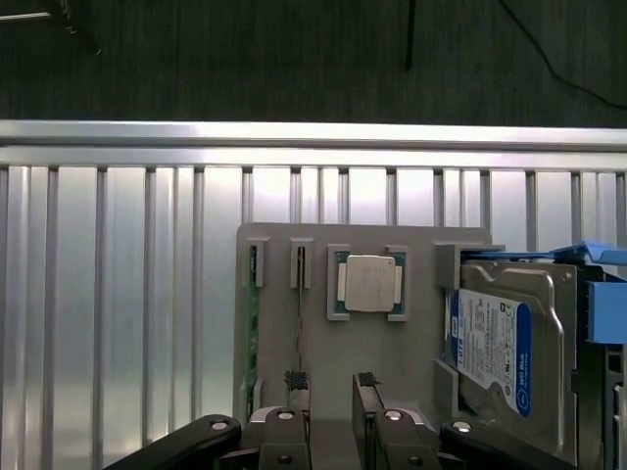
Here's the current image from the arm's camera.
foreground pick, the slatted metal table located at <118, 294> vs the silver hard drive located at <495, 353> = the silver hard drive
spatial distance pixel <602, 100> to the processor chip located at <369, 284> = 1.382 meters
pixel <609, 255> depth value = 0.158 meters
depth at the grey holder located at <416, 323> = 0.311 meters
